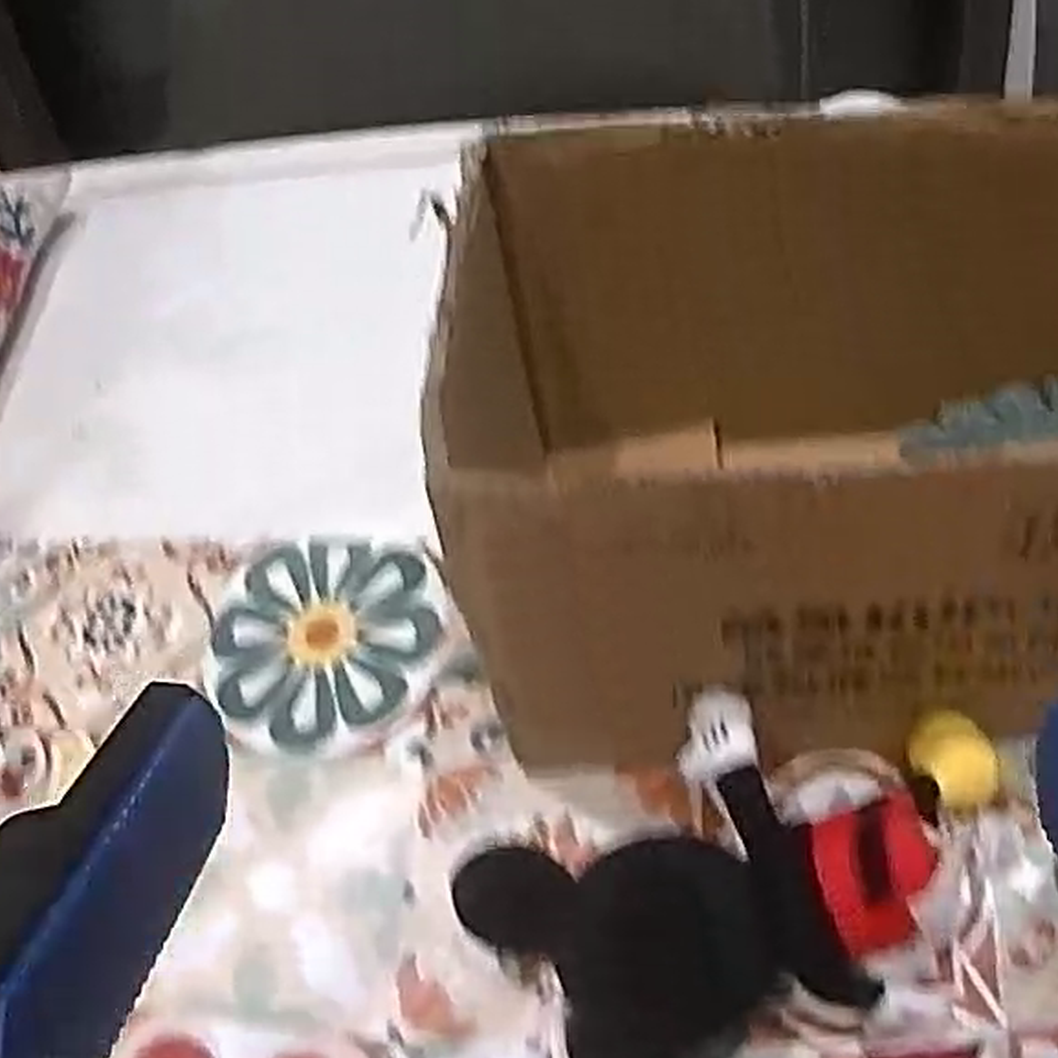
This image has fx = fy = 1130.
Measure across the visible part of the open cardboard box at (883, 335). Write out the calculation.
Real size ≈ 19.0 cm
Endpoints: (867, 114), (911, 723)
Size in the image = sqrt((911 - 867)^2 + (723 - 114)^2) = 611 px
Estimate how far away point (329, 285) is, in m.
0.550
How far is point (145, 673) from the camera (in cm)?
39.7
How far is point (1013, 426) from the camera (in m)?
0.392
